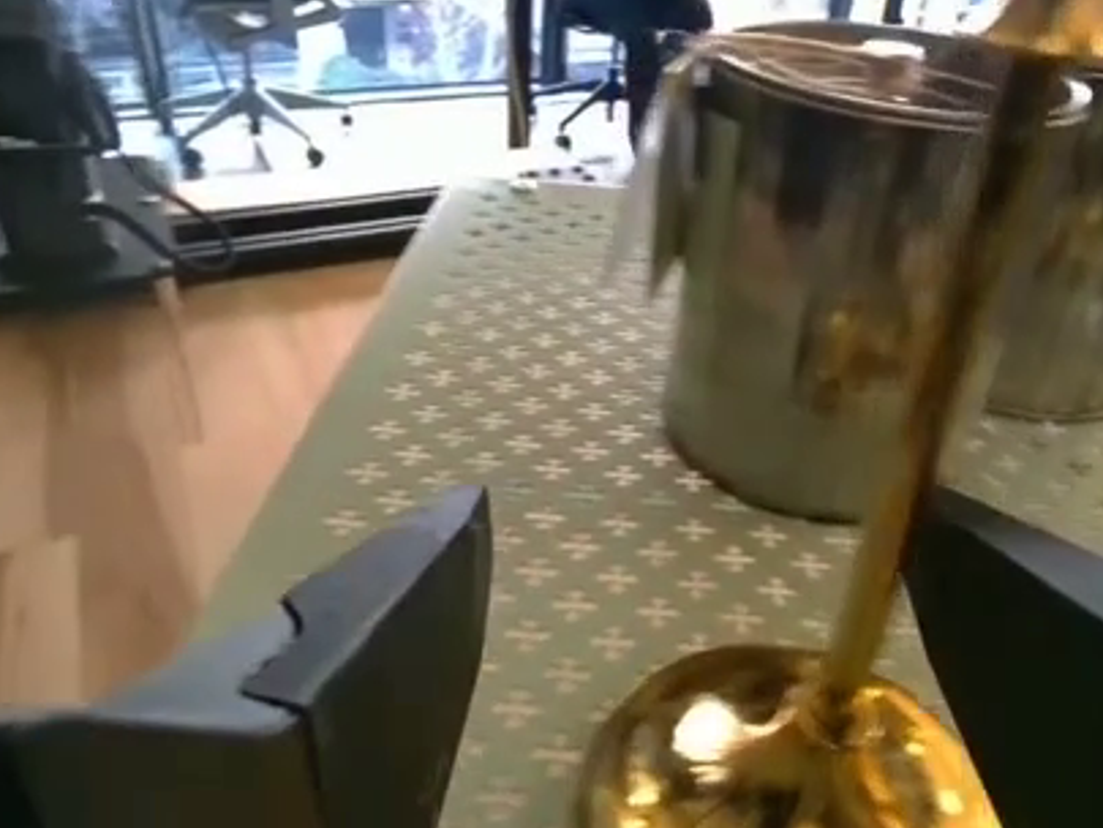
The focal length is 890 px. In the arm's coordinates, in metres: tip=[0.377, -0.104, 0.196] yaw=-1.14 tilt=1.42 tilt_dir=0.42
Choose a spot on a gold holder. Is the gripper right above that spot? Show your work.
Gold holder: at (766, 750)
Going straight down, the gripper lands at: (687, 737)
Offset right in the picture ≈ 0.010 m
Offset up in the picture ≈ -0.005 m
Picture right, in the arm's axes = (cos(yaw), sin(yaw)) = (cos(-1.14), sin(-1.14)) = (0.418, -0.909)
Picture up, in the arm's axes = (-sin(yaw), cos(yaw)) = (0.909, 0.418)
Move = offset right × picture right + offset up × picture up = 0.010 × (0.418, -0.909) + (-0.005) × (0.909, 0.418) = (0.000, -0.011) m
New position = tip + move = (0.377, -0.104) + (0.000, -0.011) = (0.377, -0.115) m
Length of the move = √(0.000² + (-0.011)²) = 0.011 m
Lined up (within 0.02 m)? 0.011 < 0.02, so yes
